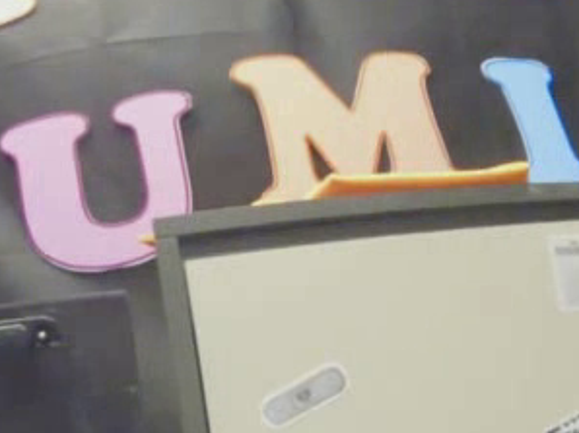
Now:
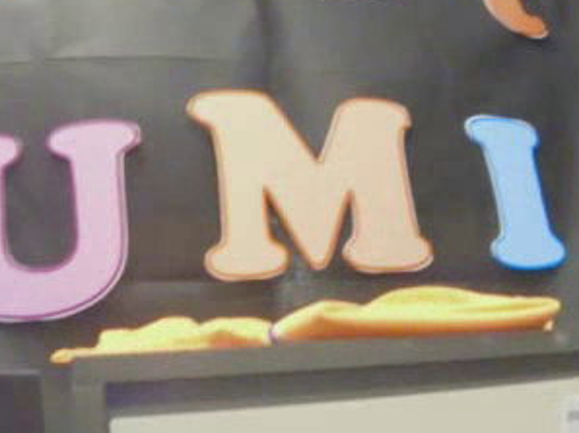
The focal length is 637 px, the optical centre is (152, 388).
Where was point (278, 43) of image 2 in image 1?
[302, 12]
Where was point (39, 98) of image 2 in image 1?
[99, 79]
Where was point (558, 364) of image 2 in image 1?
[542, 210]
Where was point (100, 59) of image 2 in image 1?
[147, 40]
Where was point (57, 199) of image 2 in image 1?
[125, 162]
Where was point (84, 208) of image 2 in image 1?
[150, 168]
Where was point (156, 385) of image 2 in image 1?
[218, 235]
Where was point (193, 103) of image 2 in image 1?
[233, 70]
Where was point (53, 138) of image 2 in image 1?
[115, 111]
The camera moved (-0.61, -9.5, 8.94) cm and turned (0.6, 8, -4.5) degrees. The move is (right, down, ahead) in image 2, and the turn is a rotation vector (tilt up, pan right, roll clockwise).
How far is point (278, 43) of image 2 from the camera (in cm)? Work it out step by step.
In image 1: (302, 12)
Lens distortion: too large to triangulate
Estimated depth ~ 78.3 cm
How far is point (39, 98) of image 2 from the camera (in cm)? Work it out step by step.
In image 1: (99, 79)
Lens distortion: too large to triangulate
Estimated depth ~ 76.8 cm
